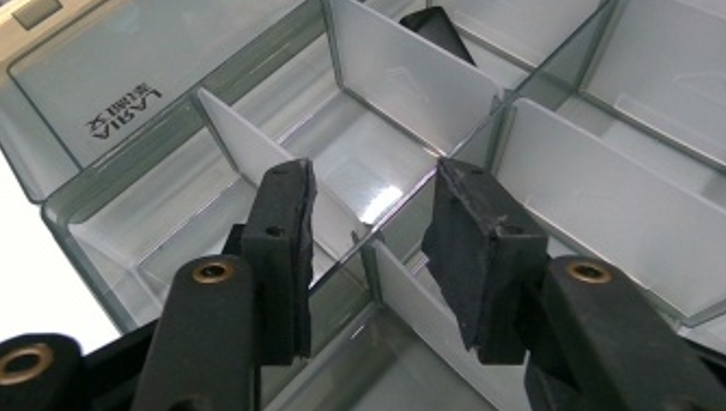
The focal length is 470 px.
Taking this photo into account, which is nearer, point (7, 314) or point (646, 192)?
point (646, 192)

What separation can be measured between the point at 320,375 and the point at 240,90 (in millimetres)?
83

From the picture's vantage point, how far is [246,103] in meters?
0.17

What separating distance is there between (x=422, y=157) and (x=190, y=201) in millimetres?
78

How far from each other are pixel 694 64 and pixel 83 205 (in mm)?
158

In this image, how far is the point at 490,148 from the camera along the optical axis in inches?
4.86

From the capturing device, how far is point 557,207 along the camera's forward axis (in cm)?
12.8

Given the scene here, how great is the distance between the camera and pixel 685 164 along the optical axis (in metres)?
0.14

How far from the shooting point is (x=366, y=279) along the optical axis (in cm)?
10.6

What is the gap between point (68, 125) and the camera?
170mm

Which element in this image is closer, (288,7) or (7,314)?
(7,314)

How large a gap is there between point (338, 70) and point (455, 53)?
4.1 centimetres

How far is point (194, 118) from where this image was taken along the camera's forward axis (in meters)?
0.12

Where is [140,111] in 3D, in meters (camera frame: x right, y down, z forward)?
(-0.086, -0.036, 0.177)

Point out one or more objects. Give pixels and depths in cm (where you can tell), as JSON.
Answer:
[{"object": "organizer box", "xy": [66, 220], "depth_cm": 10.3}, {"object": "thin clear divider", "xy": [266, 157]}]

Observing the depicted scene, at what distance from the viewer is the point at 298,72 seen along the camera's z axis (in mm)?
177

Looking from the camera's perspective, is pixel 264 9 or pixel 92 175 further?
pixel 264 9

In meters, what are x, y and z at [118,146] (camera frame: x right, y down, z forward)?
(-0.060, -0.014, 0.113)
